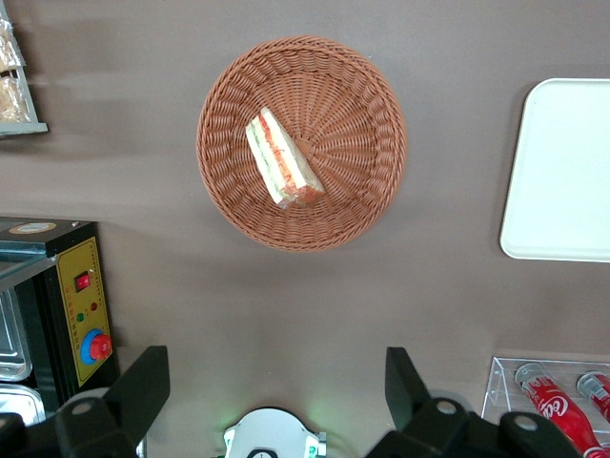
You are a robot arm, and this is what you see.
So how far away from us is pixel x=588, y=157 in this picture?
Pixel x=588, y=157 sits about 0.537 m away.
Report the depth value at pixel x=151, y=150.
Depth: 0.584 m.
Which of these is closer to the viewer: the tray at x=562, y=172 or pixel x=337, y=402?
Going with the tray at x=562, y=172.
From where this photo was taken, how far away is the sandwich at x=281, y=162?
Its depth is about 0.475 m.
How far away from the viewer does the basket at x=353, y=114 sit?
It's 0.535 m away.
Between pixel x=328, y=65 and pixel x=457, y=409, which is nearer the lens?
It looks like pixel x=457, y=409 is nearer.
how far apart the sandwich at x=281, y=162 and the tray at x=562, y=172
I get 0.418 m.
